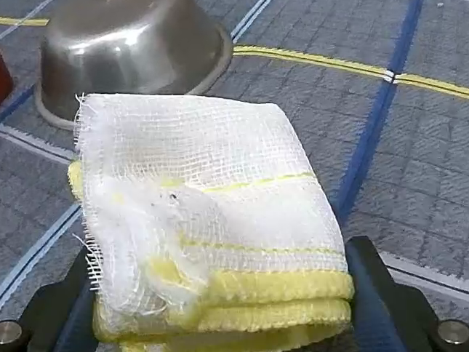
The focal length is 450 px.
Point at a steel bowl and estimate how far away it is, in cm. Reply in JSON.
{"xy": [131, 33], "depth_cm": 22.4}
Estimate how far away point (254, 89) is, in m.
0.23
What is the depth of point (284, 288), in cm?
9.2
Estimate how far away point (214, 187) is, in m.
0.11
